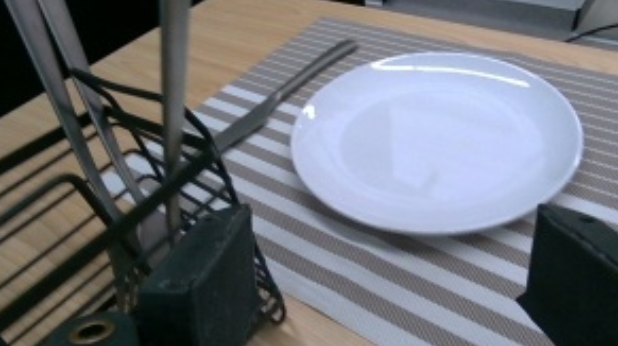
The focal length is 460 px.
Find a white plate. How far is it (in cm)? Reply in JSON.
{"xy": [438, 139], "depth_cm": 33.9}
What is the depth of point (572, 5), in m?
1.587
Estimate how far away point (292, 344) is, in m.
0.247
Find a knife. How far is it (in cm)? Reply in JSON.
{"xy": [251, 122], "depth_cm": 38.2}
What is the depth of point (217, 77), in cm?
45.0
